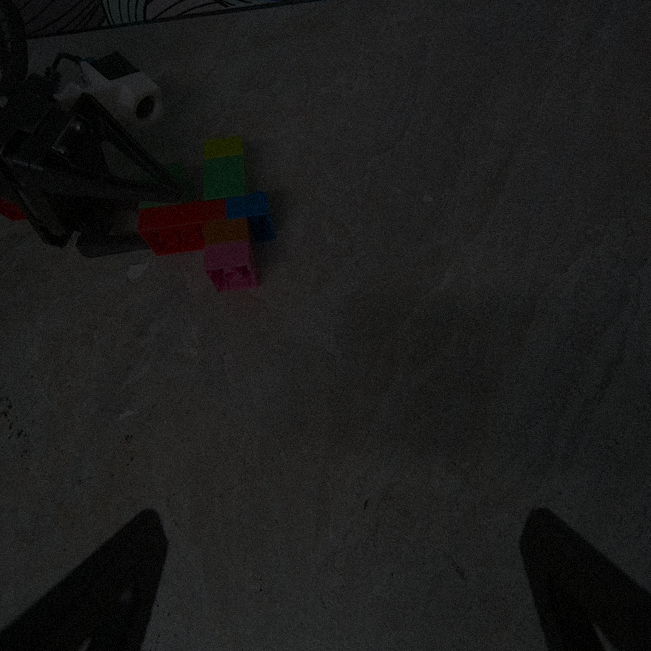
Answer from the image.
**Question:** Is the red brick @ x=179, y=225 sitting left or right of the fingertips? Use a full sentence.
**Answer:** The side of the gripper that the red brick @ x=179, y=225 is on is the left.

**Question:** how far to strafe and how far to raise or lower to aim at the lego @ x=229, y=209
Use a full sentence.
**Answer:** To face the lego @ x=229, y=209 head-on, the hand should translate 83 mm to the left and 35 mm up.

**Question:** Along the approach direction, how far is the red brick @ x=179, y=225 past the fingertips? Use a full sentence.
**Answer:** To be level with the red brick @ x=179, y=225, the gripper must still advance 218 mm.

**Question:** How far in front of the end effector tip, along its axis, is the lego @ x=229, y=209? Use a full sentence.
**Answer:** Only counting the approach direction, the lego @ x=229, y=209 is forward of the fingertip plane by 222 mm.

